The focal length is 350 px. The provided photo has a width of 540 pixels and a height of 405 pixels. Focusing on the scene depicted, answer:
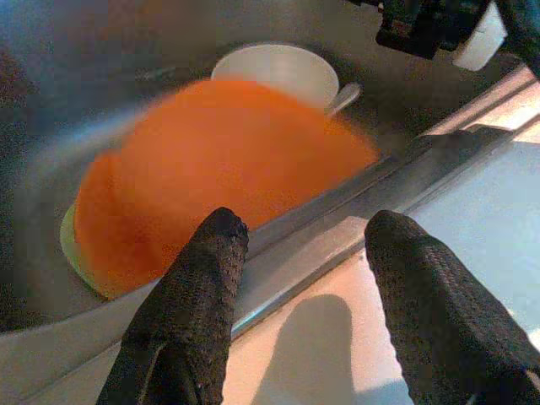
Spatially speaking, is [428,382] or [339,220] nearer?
[428,382]

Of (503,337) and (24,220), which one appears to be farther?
(24,220)

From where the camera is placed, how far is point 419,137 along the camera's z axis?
0.182 m

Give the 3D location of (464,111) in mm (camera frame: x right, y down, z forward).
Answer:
(107, -51, 190)

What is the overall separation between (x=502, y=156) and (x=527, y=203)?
0.027 m

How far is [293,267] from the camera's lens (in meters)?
0.124

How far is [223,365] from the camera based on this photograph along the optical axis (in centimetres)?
7.4

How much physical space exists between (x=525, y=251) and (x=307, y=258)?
88 millimetres

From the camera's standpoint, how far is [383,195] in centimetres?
14.8

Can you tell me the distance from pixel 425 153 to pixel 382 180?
31 millimetres

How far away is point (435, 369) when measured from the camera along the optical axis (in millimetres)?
62

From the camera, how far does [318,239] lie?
0.433 feet

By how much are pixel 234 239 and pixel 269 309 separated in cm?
3.0

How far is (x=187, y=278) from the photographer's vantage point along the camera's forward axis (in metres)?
0.070

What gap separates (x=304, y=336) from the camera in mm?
111

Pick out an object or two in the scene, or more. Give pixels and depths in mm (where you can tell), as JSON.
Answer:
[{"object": "white bowl", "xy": [277, 71], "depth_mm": 437}, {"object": "orange plate", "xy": [228, 170]}]

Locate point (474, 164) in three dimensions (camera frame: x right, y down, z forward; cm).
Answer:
(9.4, -1.8, 15.9)

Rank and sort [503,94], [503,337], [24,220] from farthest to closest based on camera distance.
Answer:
[24,220], [503,94], [503,337]
